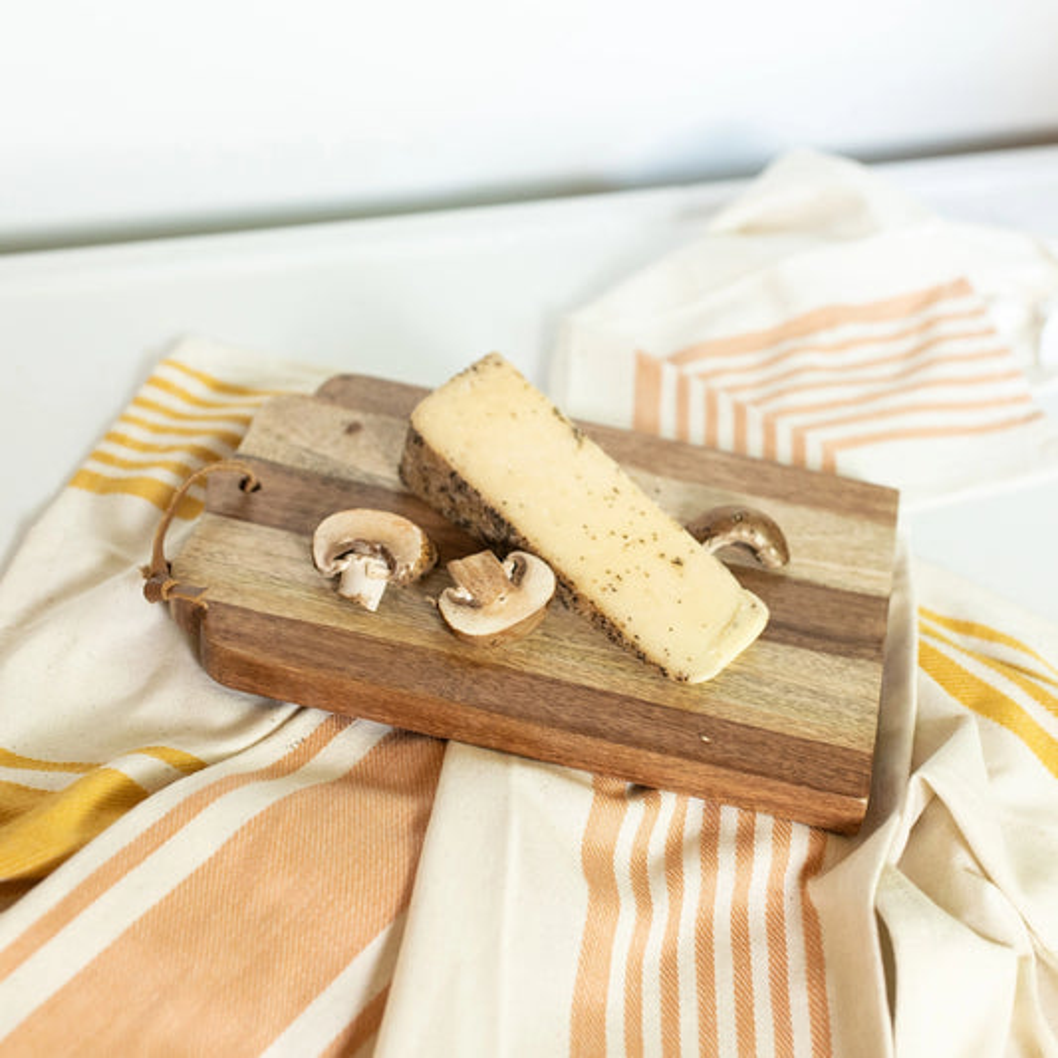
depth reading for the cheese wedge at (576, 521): 0.648 m
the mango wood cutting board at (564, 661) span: 0.248 m
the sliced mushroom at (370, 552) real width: 0.044 m
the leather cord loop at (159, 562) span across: 0.029 m
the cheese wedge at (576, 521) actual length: 0.145 m
